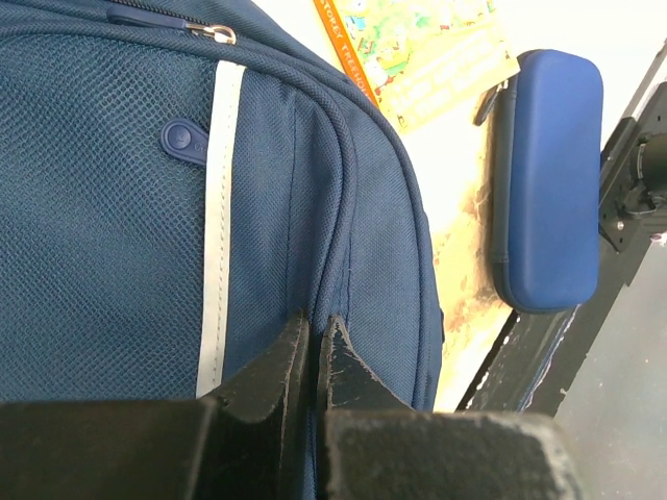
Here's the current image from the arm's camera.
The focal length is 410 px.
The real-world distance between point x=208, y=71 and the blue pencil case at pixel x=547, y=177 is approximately 0.289 meters.
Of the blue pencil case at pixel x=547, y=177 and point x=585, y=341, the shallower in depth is the blue pencil case at pixel x=547, y=177.
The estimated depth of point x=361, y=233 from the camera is 0.154 meters.
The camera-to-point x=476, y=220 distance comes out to 0.353 meters.
